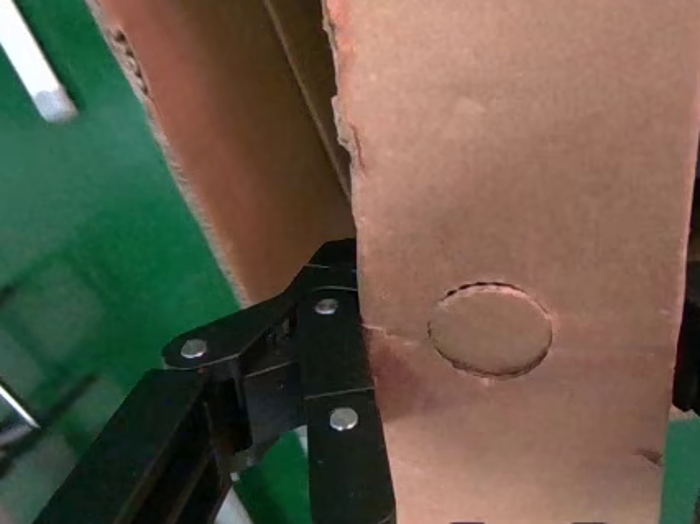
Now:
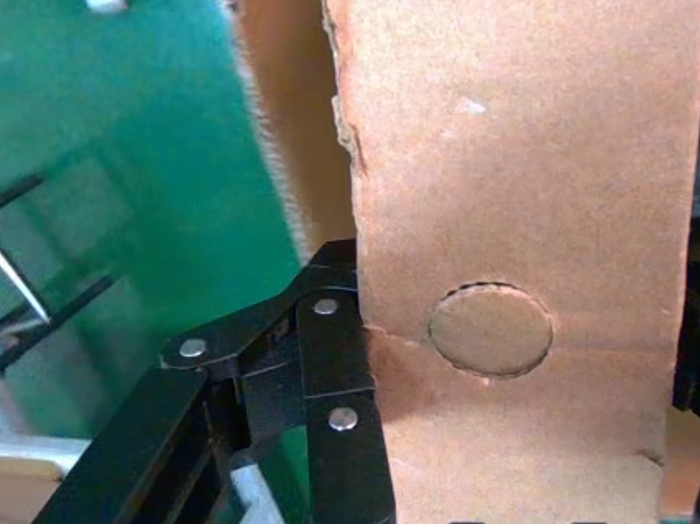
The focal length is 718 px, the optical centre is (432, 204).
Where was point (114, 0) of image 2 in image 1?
[64, 109]
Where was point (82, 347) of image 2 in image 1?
[71, 451]
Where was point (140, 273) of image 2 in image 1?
[120, 368]
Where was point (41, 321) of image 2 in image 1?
[29, 428]
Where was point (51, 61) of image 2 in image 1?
[11, 175]
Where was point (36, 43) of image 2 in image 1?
out of view
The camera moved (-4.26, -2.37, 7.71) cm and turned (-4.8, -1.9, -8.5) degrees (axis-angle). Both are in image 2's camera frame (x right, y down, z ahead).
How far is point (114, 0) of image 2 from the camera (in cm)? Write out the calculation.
Match in image 1: (64, 109)
Lens distortion: small
Corrected for the turn = (64, 109) rotated by (4.8, 1.9, 8.5) degrees = (110, -3)
Shift in x = 110 - 114 = -4 px, too small to triangulate
Depth by eye: about 115.0 cm
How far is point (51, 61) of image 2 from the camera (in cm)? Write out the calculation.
Match in image 1: (11, 175)
Lens distortion: small
Corrected for the turn = (11, 175) rotated by (4.8, 1.9, 8.5) degrees = (51, 56)
Shift in y = 56 - 61 = -5 px, too small to triangulate
Depth by eye: about 123.3 cm
